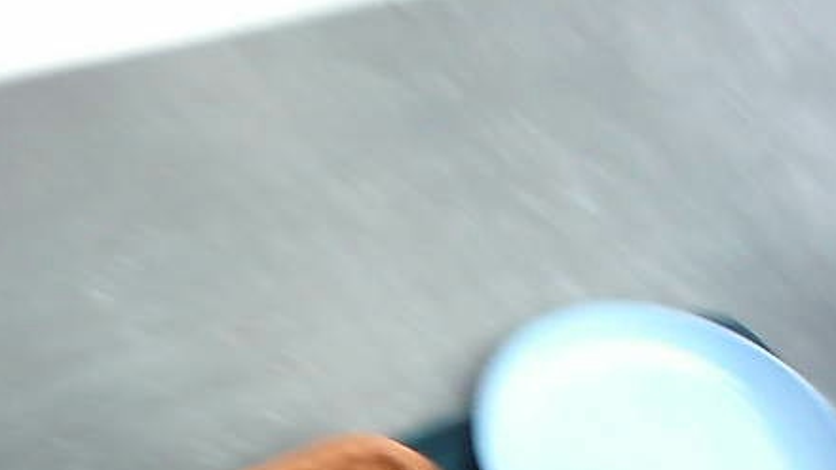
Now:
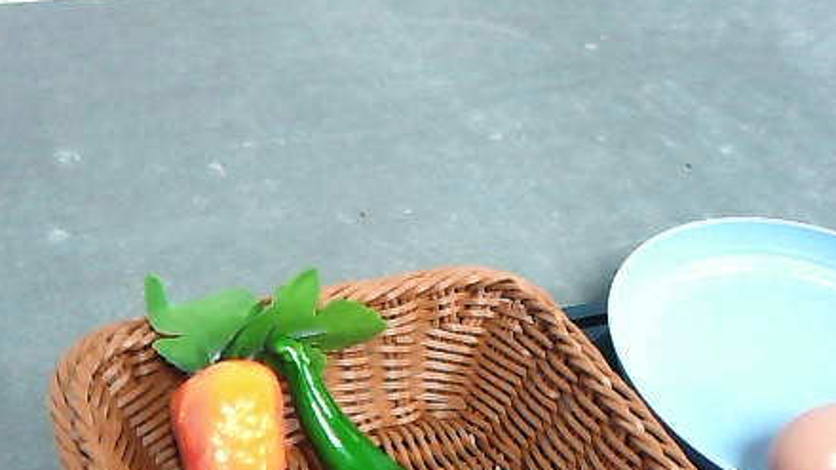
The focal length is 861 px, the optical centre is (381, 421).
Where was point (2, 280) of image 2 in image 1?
out of view
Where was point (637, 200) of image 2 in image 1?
[503, 275]
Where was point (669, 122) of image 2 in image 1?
[529, 174]
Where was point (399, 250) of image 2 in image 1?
[286, 369]
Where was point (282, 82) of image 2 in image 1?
[151, 177]
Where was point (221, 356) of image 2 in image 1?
out of view
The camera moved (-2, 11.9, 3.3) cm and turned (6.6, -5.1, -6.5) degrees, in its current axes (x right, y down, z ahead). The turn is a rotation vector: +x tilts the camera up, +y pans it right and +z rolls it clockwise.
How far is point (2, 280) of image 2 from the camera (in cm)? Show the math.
Match in image 1: out of view, so can't triangulate
Estimated depth ≈ 42.0 cm
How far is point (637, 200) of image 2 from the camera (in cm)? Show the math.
Match in image 1: (503, 275)
Lens distortion: small
Without the rotation = (503, 275) rotated by (-6.6, 5.1, 6.5) degrees = (591, 393)
Shift in y = 393 - 200 = 193 px
Pixels from centre = 393 - 421 = -28 px
Depth = (focal length · move down - pixels from centre · move ahead) / shift = (861 · 11.9 - (-28) · 3.3) / 193 = (10245.9 - (-92.4)) / 193 = 10338.3 / 193 = 53.6 cm
